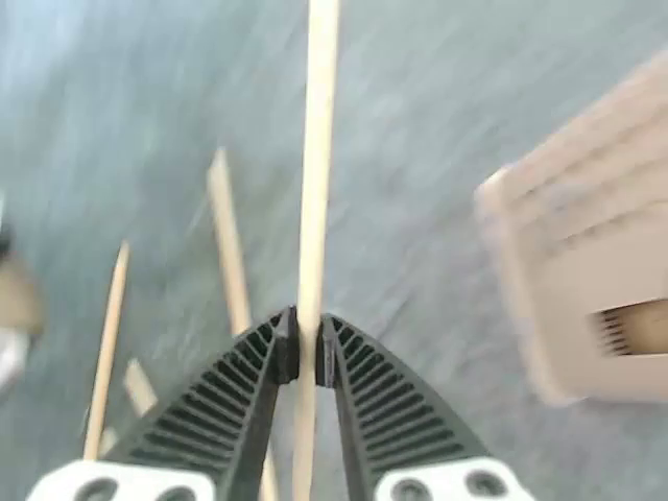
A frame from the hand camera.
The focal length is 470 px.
- distance from camera to the surface at (86, 91): 27.9 cm
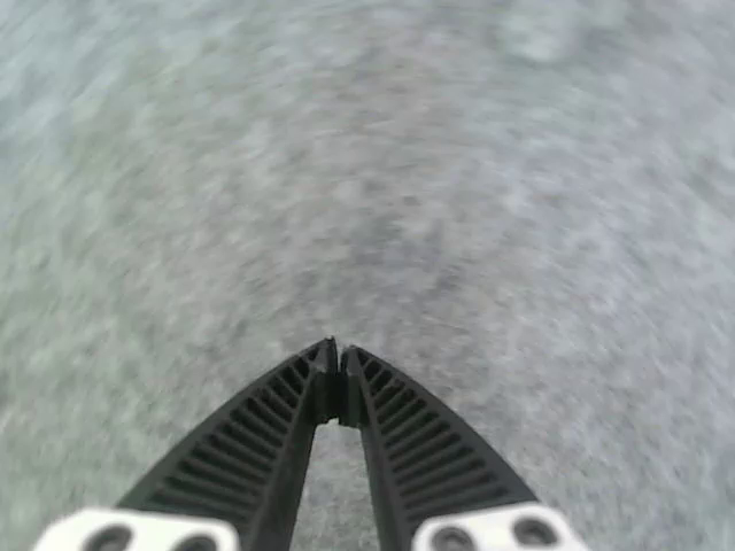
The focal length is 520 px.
- distance from camera to the surface at (325, 310): 15.0 cm
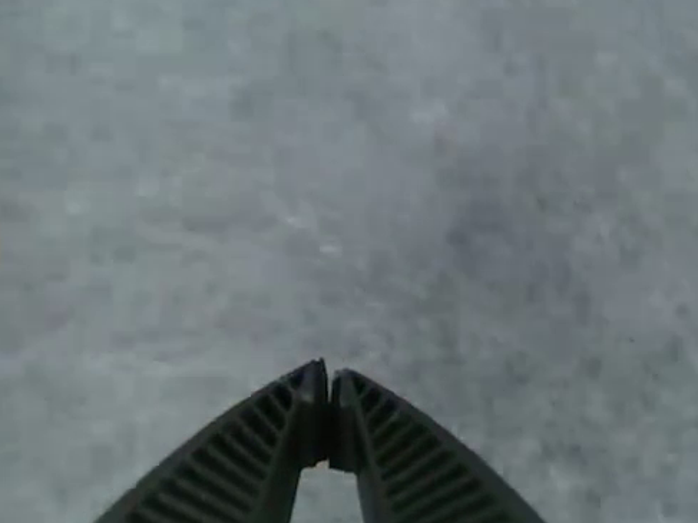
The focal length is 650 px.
- distance from camera to the surface at (89, 142): 25.4 cm
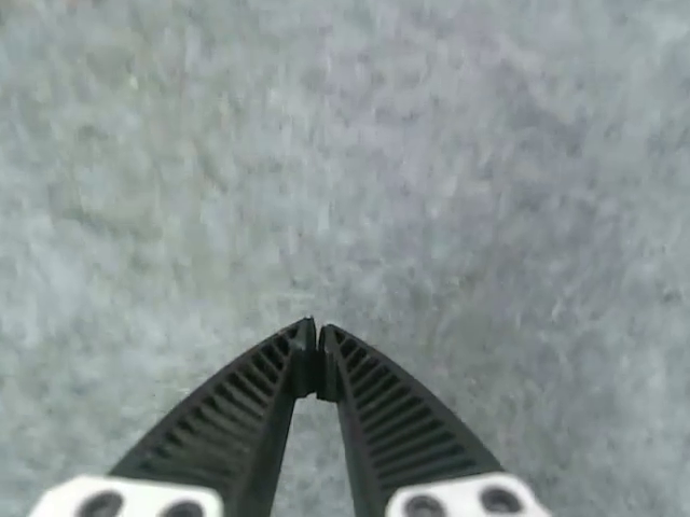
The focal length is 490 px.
- distance from camera to the surface at (27, 111): 16.4 cm
